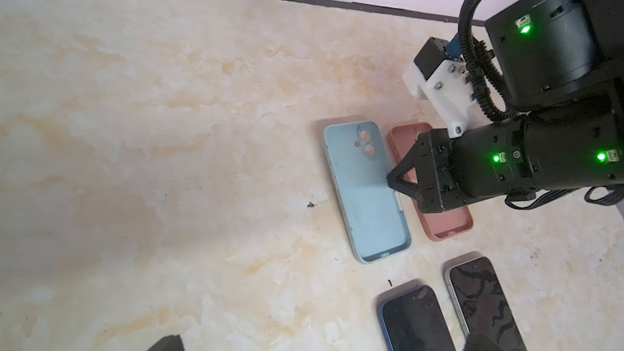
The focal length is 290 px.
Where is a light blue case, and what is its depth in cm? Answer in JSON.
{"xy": [357, 155], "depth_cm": 36.1}
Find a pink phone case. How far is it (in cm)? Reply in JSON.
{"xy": [441, 224], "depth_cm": 36.7}
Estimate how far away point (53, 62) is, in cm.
27.8
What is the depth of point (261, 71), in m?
0.361
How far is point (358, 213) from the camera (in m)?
0.331
